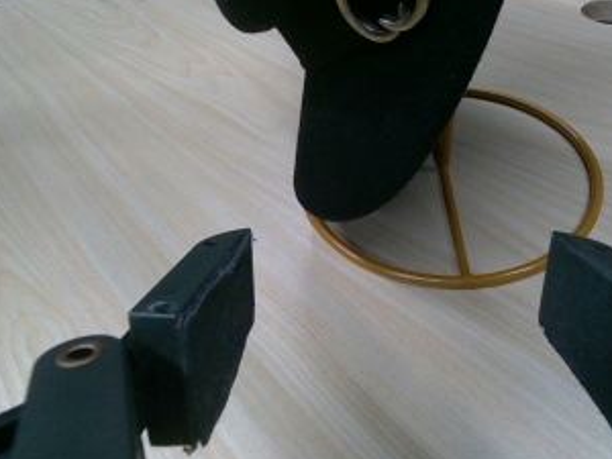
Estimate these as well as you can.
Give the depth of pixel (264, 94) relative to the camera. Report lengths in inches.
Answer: approx. 12.7 in
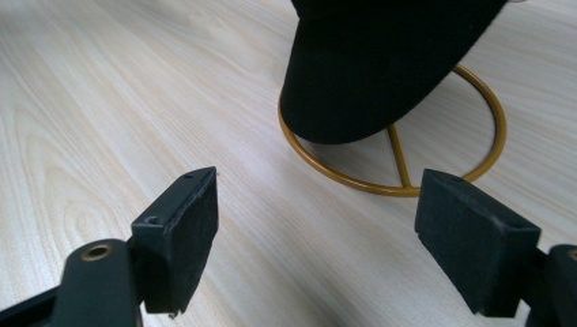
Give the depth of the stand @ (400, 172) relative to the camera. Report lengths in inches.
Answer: approx. 7.3 in
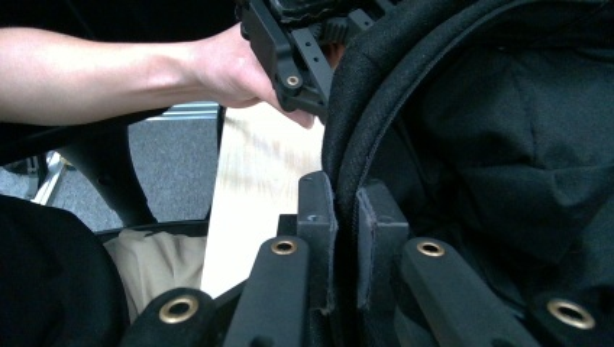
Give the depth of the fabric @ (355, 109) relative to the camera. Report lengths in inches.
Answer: approx. 3.5 in
